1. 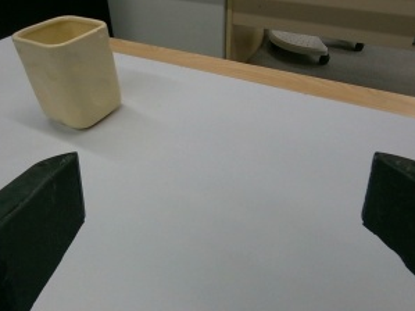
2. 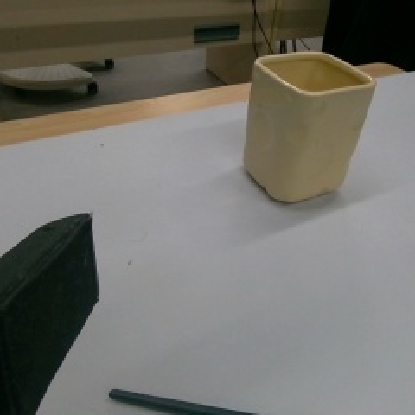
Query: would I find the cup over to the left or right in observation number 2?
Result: right
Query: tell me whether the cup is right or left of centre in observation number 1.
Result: left
